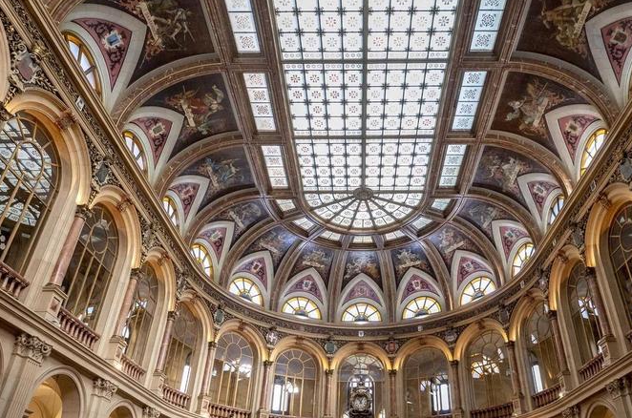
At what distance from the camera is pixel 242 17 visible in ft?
54.5

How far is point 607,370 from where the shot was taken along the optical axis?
44.4 ft

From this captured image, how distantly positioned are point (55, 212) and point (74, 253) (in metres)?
1.73

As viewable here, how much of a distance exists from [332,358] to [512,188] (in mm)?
13011

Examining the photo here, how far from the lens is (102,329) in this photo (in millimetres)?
15107

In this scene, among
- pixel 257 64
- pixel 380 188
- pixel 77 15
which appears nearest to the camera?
pixel 77 15

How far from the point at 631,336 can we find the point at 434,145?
1089cm

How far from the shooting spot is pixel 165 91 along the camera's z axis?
701 inches

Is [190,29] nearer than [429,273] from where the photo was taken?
Yes

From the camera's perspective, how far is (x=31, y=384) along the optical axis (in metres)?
11.7

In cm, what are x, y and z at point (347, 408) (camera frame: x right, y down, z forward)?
(176, 1095, 2438)

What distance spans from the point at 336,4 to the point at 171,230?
1034 centimetres

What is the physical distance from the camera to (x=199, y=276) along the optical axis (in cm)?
2174

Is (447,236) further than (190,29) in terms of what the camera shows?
Yes

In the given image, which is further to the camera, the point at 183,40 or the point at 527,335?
the point at 527,335

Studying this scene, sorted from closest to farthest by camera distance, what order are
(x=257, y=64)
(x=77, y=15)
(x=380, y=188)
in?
(x=77, y=15)
(x=257, y=64)
(x=380, y=188)

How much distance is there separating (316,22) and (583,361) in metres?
15.4

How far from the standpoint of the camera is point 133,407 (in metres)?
16.5

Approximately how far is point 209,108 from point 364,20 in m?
6.74

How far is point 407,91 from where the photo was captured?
18723 mm

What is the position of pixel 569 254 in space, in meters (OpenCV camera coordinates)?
(9.69, 1.75, 16.94)

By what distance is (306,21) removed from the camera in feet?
54.7

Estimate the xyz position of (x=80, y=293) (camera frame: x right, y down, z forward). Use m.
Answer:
(-7.02, 2.64, 14.65)
